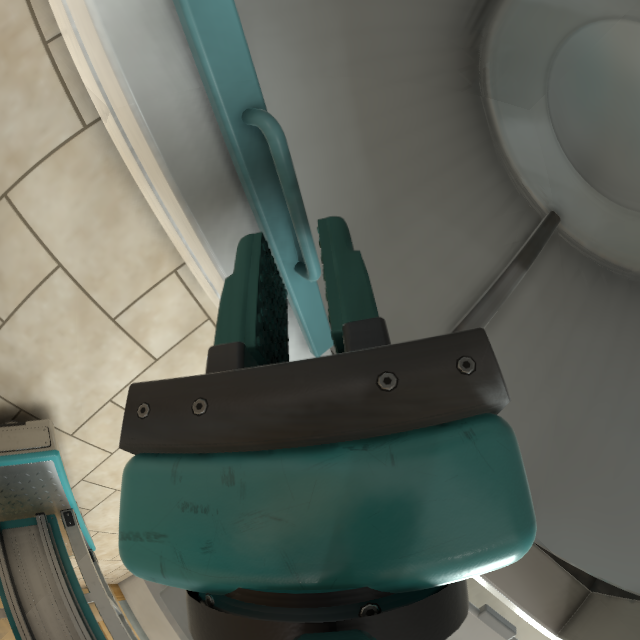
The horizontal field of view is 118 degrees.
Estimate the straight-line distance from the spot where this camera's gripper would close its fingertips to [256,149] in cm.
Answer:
5.9

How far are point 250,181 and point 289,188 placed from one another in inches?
0.94

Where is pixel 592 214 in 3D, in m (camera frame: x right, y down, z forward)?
(0.499, -0.193, 0.389)

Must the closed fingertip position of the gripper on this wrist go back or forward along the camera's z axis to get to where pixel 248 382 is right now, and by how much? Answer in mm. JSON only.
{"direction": "back", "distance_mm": 60}

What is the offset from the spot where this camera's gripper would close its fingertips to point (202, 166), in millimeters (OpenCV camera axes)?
(-49, -49, 3)

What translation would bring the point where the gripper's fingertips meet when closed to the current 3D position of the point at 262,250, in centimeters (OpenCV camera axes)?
(-1.3, 0.0, -1.9)

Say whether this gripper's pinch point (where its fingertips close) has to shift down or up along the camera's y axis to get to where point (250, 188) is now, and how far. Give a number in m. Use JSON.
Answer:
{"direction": "up", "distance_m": 0.040}

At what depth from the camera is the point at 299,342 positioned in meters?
0.27

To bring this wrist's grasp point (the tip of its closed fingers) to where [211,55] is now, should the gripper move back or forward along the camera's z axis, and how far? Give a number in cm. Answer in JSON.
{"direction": "back", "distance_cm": 4.1}

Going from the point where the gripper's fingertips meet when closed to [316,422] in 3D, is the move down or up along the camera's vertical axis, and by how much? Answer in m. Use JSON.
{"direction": "down", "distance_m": 0.046}

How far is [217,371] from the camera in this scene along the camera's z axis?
0.08 meters

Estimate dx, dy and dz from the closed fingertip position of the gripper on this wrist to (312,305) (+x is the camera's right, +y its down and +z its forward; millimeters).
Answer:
(3, 15, 100)

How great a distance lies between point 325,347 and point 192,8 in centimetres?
25.9

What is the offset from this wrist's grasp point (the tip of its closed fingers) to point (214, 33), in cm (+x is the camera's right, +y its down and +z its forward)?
(-3.4, -8.9, -4.8)

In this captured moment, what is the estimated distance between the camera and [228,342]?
8.5 cm

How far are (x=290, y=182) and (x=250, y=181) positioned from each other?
25 millimetres

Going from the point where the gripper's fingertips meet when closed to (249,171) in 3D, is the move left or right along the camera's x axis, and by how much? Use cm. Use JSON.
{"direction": "left", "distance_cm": 2.6}

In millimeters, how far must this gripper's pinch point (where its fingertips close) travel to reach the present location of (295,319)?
125

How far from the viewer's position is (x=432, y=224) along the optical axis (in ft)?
1.31

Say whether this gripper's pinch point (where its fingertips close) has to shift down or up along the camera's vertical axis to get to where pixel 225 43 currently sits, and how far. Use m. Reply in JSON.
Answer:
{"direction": "up", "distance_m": 0.087}
